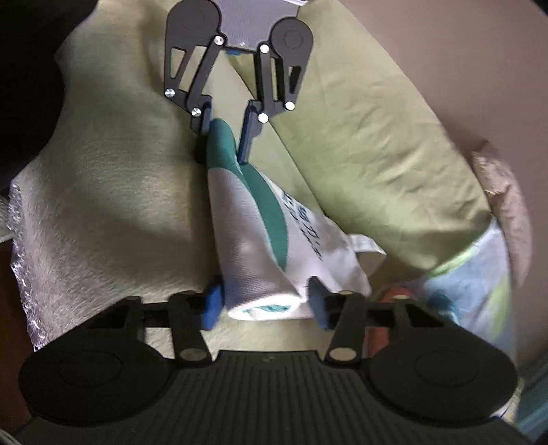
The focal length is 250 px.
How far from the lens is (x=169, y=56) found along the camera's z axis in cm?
15.4

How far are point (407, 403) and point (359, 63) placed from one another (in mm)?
793

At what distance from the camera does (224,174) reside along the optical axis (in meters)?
0.181

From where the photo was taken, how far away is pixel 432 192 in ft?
1.796

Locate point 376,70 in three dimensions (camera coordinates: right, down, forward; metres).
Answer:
(0.318, -0.445, 0.599)

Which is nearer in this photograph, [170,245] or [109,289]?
[109,289]

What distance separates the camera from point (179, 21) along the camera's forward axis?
0.142 metres

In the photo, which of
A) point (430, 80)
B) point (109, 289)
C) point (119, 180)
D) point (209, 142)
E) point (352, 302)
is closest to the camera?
point (352, 302)

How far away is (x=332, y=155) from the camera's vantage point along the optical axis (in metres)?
0.624

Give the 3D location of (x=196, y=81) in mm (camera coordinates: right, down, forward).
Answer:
(-56, -111, 172)

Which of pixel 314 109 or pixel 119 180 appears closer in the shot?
pixel 119 180

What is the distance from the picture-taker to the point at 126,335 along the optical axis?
0.058 meters

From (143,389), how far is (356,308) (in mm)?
71

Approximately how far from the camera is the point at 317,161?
0.638 m

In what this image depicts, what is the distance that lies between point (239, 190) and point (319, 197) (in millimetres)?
505

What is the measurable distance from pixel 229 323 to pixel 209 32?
220 millimetres

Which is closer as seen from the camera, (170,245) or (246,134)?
(170,245)

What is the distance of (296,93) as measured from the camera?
208 millimetres

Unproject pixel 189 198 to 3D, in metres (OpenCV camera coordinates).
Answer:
(-0.060, -0.019, 0.190)

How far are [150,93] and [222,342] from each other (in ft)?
0.734

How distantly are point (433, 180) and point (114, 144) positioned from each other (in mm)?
666

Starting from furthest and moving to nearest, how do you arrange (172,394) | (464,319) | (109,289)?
1. (464,319)
2. (109,289)
3. (172,394)

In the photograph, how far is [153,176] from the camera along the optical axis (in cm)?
17.1
